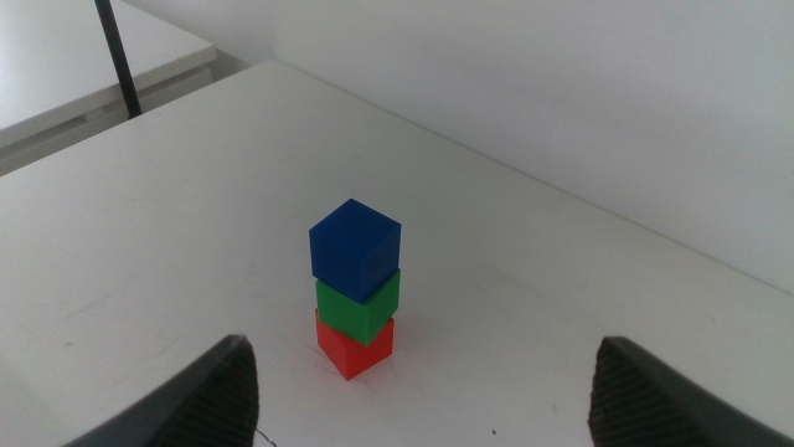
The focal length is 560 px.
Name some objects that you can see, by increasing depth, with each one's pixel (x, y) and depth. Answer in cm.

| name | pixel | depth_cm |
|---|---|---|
| blue cube | [355, 248] | 40.3 |
| green cube | [336, 311] | 45.5 |
| red cube | [351, 358] | 48.0 |

